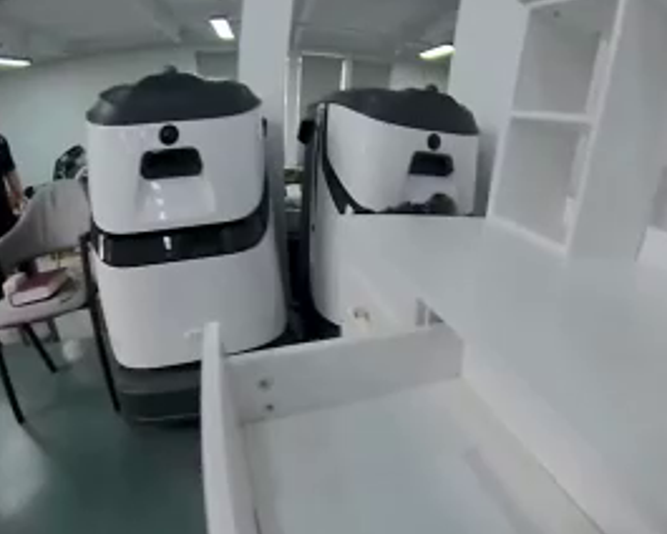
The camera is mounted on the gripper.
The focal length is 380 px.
Query: Locate the open drawer with one point. It may not be in the frame, in which case answer "n/a".
Result: <220, 487>
Query: Quick sanity check: the spot at pixel <638, 205> more than 90 cm out from the camera?
Result: no
Query: Who's closer to the camera, the spot at pixel <172, 442> or the spot at pixel <436, 492>? Tell me briefly.
Result: Should be the spot at pixel <436, 492>.
